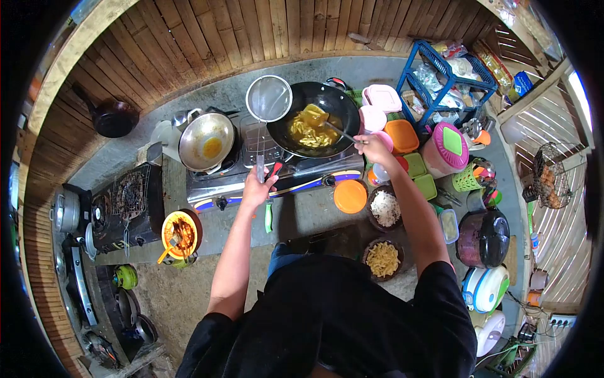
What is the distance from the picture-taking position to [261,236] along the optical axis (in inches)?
28.97

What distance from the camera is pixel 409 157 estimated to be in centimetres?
75.2

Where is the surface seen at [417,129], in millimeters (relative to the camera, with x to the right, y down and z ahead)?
(565, -334, 806)

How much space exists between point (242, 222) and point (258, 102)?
358mm

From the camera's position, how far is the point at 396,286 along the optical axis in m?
0.702

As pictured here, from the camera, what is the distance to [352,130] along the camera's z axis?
0.594 metres

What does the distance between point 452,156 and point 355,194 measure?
0.453 meters

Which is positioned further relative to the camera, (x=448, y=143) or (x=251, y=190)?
(x=448, y=143)

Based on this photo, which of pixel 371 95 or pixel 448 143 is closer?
pixel 448 143

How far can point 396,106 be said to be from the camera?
757 millimetres

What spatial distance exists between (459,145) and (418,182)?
259 mm

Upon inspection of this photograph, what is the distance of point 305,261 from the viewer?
586mm

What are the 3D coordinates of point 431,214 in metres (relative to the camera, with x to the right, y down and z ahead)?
(0.269, 0.038, 0.344)

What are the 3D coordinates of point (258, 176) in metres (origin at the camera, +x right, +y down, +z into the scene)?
(-0.124, -0.054, 0.502)

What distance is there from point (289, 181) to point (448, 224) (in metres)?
0.780

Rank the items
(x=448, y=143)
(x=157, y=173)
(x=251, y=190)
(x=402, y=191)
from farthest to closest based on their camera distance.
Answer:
(x=157, y=173)
(x=448, y=143)
(x=251, y=190)
(x=402, y=191)

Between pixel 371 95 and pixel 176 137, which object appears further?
pixel 371 95

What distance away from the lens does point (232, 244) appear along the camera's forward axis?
39.9 cm

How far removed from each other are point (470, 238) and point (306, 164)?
79.3cm

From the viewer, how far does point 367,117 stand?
0.729 metres

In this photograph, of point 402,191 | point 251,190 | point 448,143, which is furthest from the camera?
point 448,143

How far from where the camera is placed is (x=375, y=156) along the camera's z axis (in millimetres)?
449

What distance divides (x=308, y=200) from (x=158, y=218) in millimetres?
686
